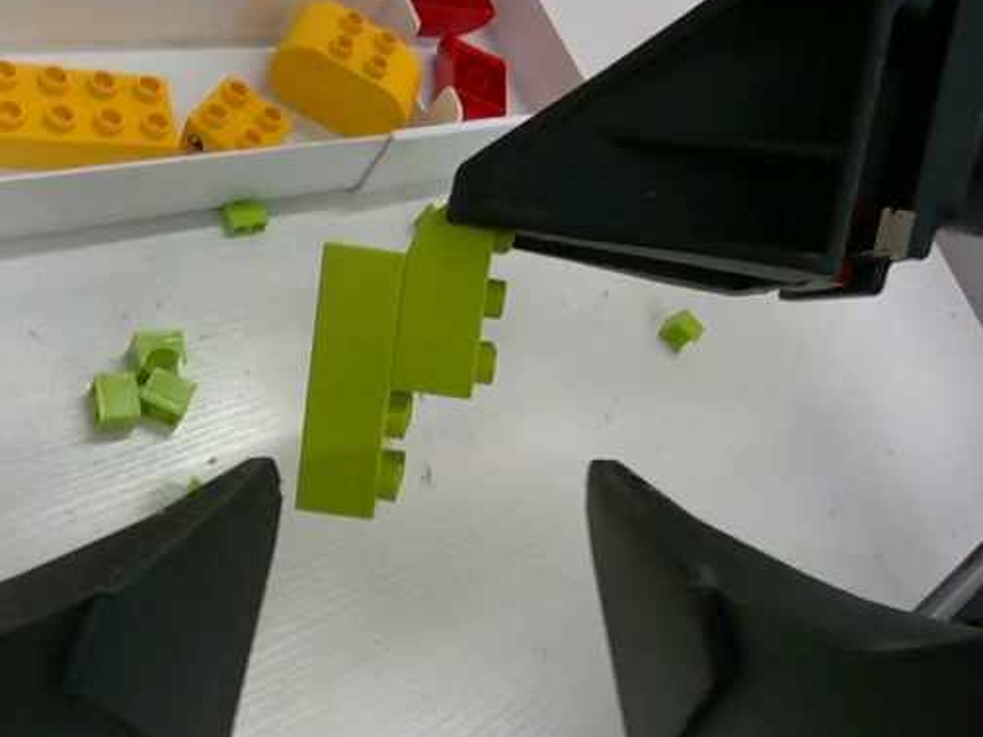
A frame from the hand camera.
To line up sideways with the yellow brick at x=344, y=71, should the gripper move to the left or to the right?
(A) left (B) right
A
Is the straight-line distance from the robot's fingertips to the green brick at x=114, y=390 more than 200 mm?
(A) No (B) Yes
A
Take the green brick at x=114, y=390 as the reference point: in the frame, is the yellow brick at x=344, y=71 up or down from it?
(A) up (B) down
A
